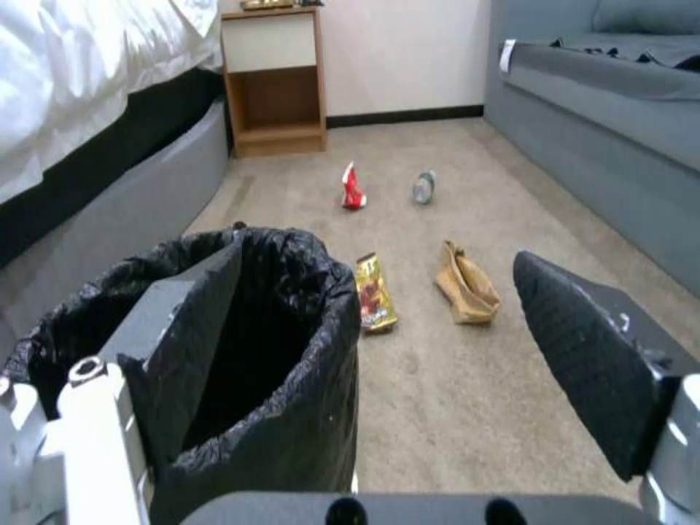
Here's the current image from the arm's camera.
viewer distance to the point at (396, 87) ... 182 centimeters
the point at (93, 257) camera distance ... 78 centimeters
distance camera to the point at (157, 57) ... 97 centimeters
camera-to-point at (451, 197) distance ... 117 centimeters
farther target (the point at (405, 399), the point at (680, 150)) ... the point at (680, 150)
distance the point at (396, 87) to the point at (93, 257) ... 148 centimeters
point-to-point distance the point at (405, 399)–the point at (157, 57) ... 93 centimeters
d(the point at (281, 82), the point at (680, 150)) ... 149 centimeters
